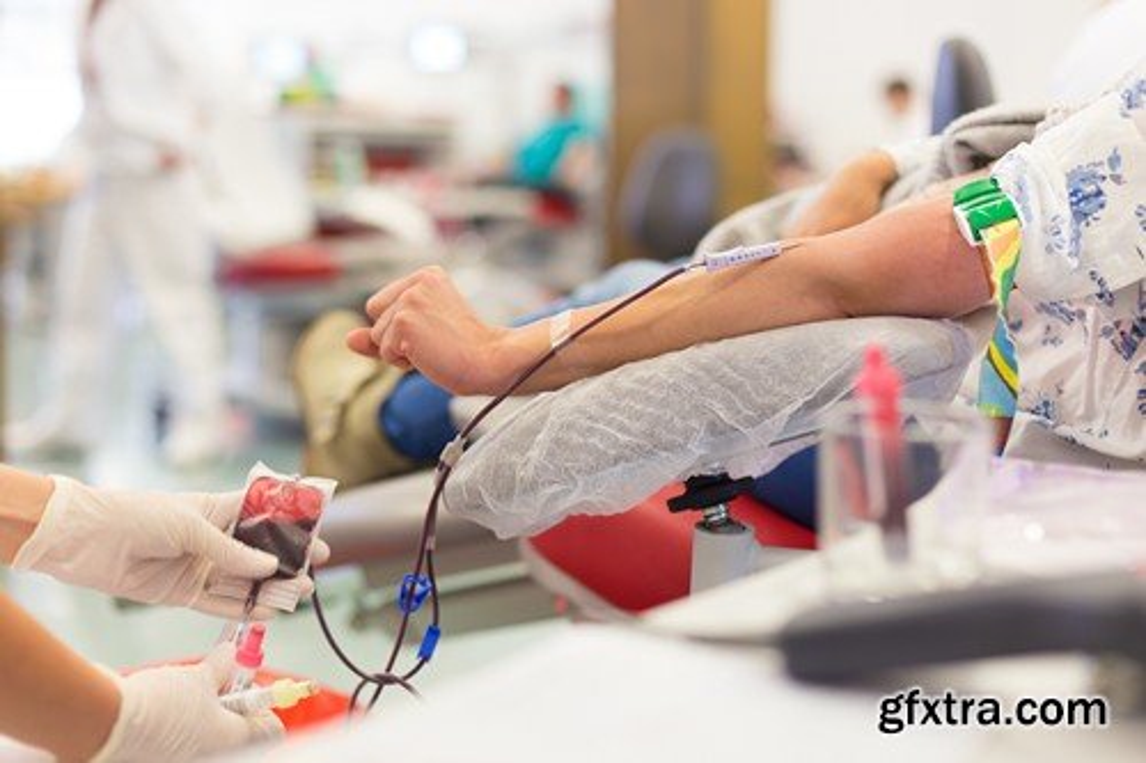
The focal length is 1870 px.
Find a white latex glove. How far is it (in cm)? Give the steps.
Pixel: (150, 546)
Edges: (37, 530), (322, 562)
Size in the image = sqrt((322 - 37)^2 + (562 - 530)^2) = 287 px
Actual size: about 19.0 cm
Distance from the camera = focal length * actual size / size in the image = 1870 * 19.0 / 287 = 123.8 cm
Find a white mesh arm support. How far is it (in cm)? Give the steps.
Pixel: (684, 420)
Edges: (445, 498), (963, 328)
Size in the image = sqrt((963 - 445)^2 + (498 - 328)^2) = 545 px
Actual size: about 35.6 cm
Distance from the camera = focal length * actual size / size in the image = 1870 * 35.6 / 545 = 122.2 cm
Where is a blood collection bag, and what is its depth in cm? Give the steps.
Pixel: (278, 530)
Edges: (260, 601), (294, 477)
Size in the image = sqrt((294 - 260)^2 + (601 - 477)^2) = 129 px
Actual size: about 8.8 cm
Distance from the camera = focal length * actual size / size in the image = 1870 * 8.8 / 129 = 127.6 cm
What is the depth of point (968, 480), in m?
0.985
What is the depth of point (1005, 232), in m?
1.196
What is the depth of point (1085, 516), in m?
1.034
